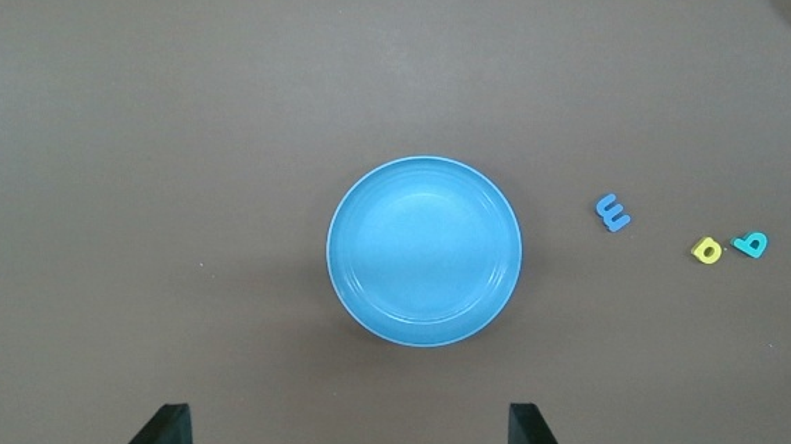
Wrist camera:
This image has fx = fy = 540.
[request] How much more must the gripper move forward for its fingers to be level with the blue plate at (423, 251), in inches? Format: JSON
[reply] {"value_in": 15.7}
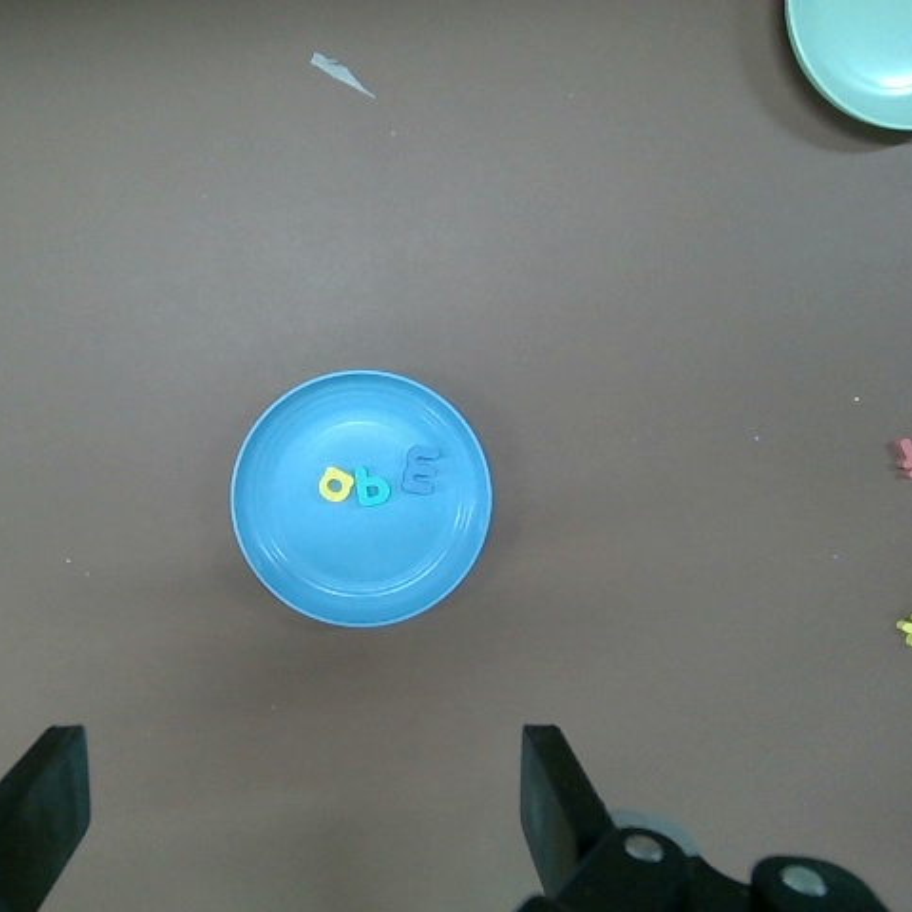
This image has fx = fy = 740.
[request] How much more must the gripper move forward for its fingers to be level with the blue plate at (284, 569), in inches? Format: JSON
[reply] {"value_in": 15.9}
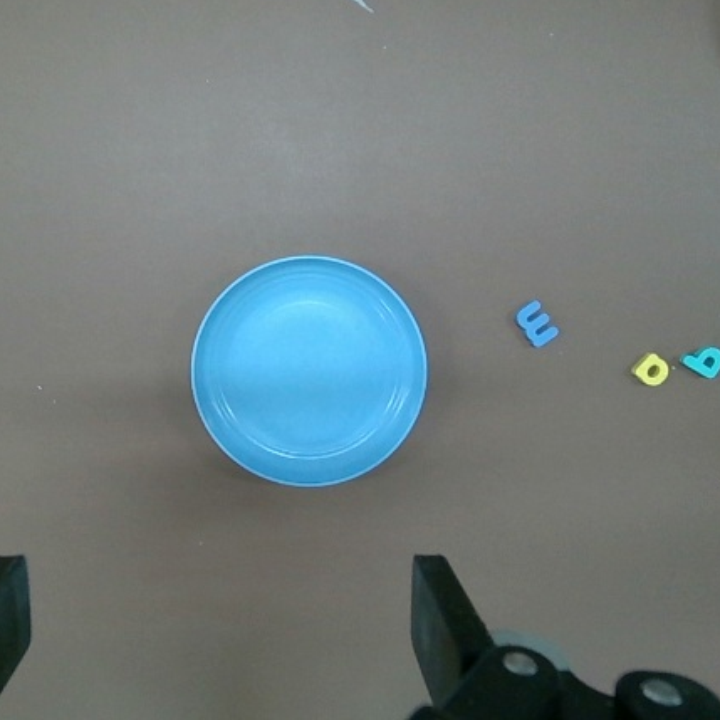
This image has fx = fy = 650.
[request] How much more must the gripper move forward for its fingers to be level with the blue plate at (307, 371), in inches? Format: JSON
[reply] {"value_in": 15.7}
